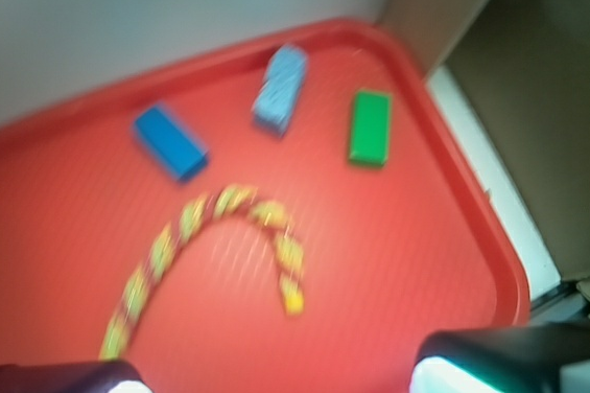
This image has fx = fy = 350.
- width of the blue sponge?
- 2.8 centimetres.
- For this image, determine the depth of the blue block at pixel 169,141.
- 25.8 centimetres.
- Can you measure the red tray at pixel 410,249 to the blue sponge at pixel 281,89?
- 16.0 centimetres.
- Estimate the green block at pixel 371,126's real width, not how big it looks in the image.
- 3.1 centimetres.
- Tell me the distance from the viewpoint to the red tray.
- 26.7 centimetres.
